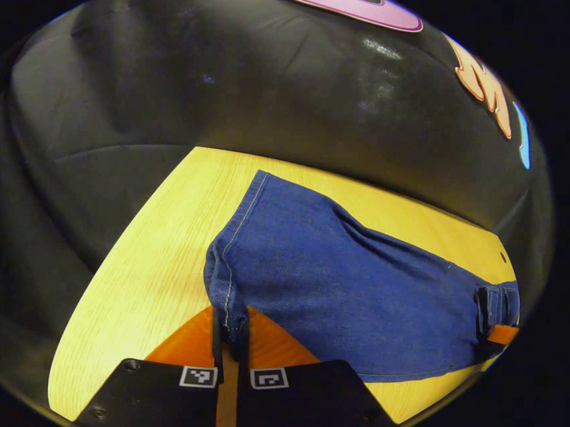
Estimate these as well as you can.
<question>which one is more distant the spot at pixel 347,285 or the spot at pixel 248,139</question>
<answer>the spot at pixel 248,139</answer>
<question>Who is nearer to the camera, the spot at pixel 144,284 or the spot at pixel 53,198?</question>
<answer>the spot at pixel 144,284</answer>
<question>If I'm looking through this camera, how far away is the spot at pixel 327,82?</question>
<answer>23.4 centimetres</answer>
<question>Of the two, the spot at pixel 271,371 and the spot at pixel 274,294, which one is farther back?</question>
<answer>the spot at pixel 274,294</answer>
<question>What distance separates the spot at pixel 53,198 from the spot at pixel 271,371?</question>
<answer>49.0 centimetres</answer>
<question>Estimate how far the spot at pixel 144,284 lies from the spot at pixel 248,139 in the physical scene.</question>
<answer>27.2 centimetres</answer>
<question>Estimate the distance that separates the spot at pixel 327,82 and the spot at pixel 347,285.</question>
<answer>27.7 centimetres</answer>
